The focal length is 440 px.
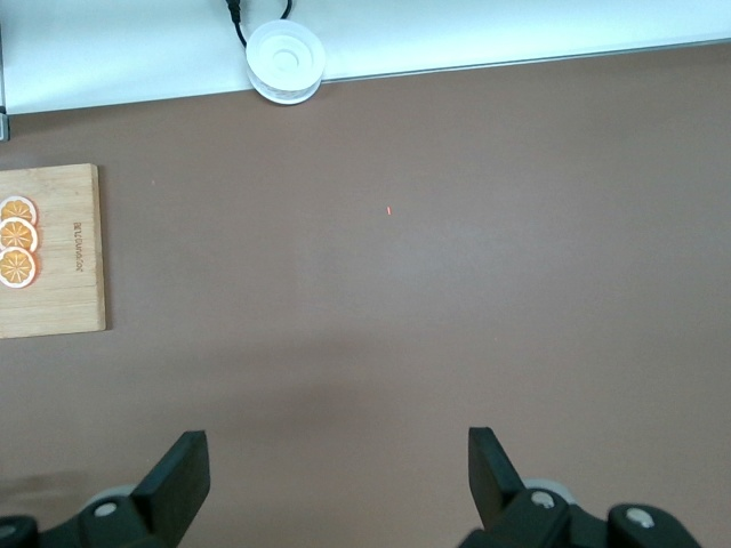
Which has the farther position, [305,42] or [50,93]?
[50,93]

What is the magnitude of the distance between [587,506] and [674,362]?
0.229 m

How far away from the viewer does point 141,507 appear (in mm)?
111

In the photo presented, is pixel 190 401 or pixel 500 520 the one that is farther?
pixel 190 401

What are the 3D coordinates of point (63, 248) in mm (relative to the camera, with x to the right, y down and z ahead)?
(-427, -39, 614)

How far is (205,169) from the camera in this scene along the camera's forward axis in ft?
2.079

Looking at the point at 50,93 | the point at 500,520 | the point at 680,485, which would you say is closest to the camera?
the point at 500,520

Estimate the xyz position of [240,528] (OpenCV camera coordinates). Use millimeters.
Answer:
(-177, 348, 605)

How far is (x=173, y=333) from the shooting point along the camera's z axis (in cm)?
62.3

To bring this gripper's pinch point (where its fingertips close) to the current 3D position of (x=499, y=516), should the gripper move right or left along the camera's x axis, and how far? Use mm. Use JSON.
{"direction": "right", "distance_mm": 43}

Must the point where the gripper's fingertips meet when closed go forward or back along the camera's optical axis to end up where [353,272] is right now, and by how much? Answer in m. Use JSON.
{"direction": "forward", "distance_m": 0.455}

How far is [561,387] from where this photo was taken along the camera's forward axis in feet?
1.974

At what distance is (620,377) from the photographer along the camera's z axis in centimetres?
60.0

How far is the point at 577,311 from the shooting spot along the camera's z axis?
1.989ft

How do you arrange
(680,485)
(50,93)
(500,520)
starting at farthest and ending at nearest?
1. (50,93)
2. (680,485)
3. (500,520)

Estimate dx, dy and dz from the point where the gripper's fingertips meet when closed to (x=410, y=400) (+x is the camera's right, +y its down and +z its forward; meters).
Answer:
(0.069, 0.111, 0.444)

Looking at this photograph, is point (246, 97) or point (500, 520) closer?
point (500, 520)

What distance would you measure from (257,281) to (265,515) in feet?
1.062

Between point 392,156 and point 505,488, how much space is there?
55.9 centimetres

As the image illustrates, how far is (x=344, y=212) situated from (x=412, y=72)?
8.88 inches

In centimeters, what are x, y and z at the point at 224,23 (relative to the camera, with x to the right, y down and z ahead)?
(-20.6, -36.2, 62.8)

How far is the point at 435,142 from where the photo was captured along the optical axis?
625 mm

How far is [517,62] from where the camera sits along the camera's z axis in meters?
0.627

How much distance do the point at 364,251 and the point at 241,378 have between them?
24.7 cm

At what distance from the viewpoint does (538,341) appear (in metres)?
0.606

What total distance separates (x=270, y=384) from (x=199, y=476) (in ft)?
1.602

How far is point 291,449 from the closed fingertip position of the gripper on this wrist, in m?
0.490
